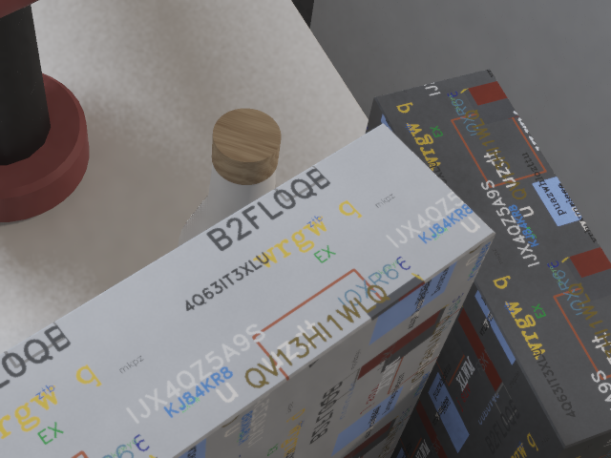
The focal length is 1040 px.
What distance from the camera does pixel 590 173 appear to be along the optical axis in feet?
3.740

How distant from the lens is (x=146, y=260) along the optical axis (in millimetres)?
683

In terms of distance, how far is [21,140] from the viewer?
0.659 meters

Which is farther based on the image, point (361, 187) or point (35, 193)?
point (35, 193)

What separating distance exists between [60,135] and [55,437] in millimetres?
418

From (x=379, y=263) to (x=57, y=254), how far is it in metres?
0.385

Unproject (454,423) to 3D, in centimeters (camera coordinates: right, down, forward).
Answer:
(7.4, 9.6, 51.4)

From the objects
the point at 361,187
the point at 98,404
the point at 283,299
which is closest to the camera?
the point at 98,404

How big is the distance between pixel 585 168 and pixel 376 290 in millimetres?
862

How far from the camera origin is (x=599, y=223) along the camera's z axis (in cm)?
115.7

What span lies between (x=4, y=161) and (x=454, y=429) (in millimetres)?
338

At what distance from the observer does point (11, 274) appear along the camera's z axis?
66.8 cm

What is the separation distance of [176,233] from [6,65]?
16.2cm

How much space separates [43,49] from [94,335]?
0.502 metres

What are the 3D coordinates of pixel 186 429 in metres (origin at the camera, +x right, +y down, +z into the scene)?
(-0.035, 0.058, 0.303)

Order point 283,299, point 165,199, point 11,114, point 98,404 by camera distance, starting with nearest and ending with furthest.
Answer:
point 98,404 → point 283,299 → point 11,114 → point 165,199

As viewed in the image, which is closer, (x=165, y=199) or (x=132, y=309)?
(x=132, y=309)

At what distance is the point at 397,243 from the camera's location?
346mm

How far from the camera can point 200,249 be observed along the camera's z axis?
337mm

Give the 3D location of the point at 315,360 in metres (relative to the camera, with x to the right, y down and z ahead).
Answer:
(0.003, 0.040, 0.321)

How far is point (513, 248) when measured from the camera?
461mm

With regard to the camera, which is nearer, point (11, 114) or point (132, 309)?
point (132, 309)

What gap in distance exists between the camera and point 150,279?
12.97 inches
